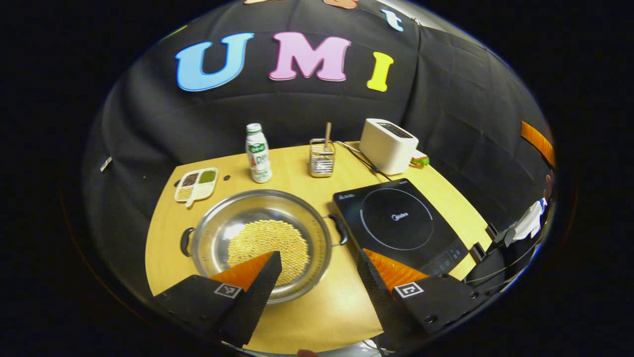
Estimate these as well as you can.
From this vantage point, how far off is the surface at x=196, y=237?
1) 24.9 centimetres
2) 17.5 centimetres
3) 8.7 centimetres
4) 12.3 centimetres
1) 24.9 centimetres
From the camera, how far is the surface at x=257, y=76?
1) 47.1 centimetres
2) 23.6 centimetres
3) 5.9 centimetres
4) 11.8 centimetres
1) 47.1 centimetres
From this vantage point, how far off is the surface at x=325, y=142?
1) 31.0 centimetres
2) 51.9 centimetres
2) 51.9 centimetres
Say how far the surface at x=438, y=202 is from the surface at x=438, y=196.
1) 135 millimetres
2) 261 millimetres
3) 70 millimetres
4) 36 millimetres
4) 36 millimetres
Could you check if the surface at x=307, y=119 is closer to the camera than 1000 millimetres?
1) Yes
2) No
1) Yes
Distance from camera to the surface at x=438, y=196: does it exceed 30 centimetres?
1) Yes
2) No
1) Yes
